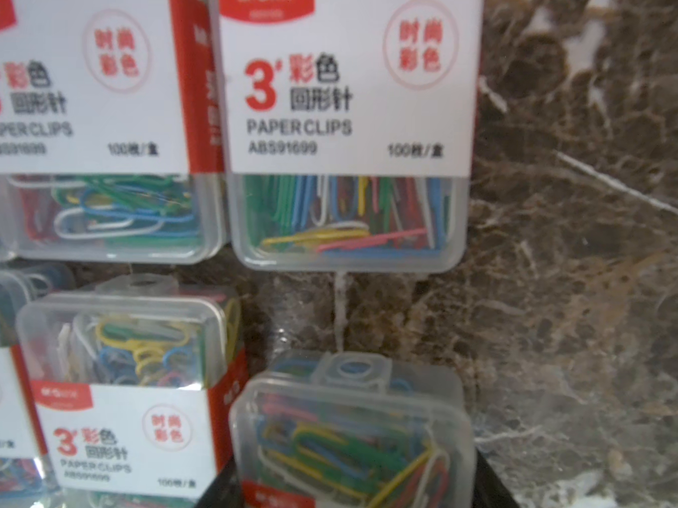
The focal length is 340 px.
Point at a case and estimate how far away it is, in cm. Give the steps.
Position in the image: (392, 482)
Edges: (236, 463), (474, 460)
Span in the image = √((474 − 236)² + (463 − 460)²) = 238 px
Real span ≈ 5.0 cm
Depth = focal length × real span ÷ span in the image = 340 × 5.0 ÷ 238 = 7.1 cm
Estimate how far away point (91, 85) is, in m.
0.067
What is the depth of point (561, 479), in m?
0.111
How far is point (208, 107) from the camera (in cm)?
7.3
